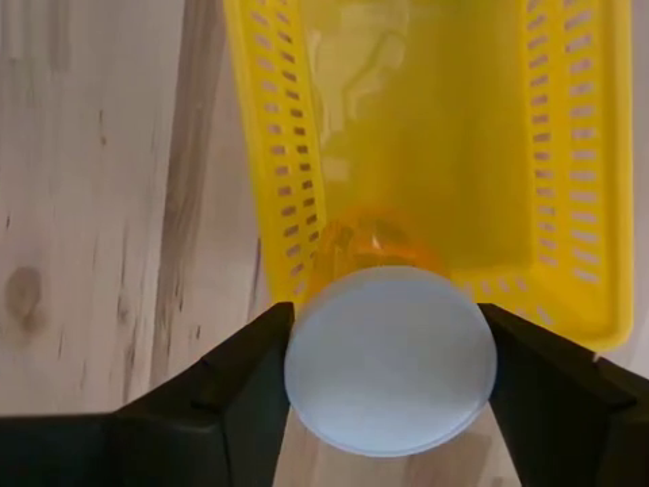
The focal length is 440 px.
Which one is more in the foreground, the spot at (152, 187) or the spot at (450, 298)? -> The spot at (450, 298)
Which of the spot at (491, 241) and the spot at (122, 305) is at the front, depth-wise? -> The spot at (491, 241)
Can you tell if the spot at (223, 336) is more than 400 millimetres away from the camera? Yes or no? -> No
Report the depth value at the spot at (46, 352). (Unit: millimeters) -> 220 millimetres
